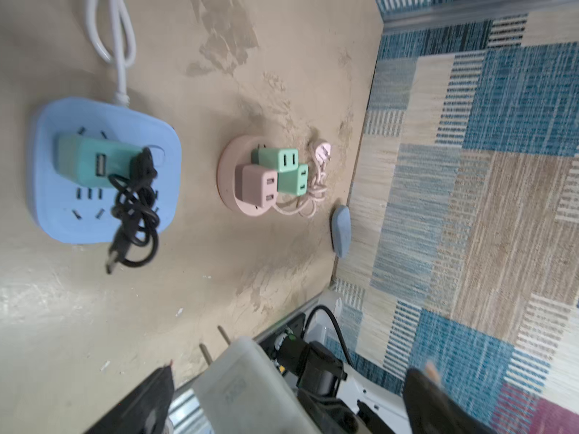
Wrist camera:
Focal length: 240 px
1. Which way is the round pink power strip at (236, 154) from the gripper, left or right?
Left.
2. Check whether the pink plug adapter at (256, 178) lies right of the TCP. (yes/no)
No.
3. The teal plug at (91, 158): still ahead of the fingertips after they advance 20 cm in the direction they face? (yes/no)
No.
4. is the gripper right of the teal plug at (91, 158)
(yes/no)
Yes.
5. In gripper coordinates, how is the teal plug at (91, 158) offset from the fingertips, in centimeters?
13.6 cm left; 4.3 cm up; 10.1 cm forward.
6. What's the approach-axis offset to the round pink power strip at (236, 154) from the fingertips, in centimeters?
23.9 cm.
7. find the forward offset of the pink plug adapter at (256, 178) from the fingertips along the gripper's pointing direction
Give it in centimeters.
21.9 cm.
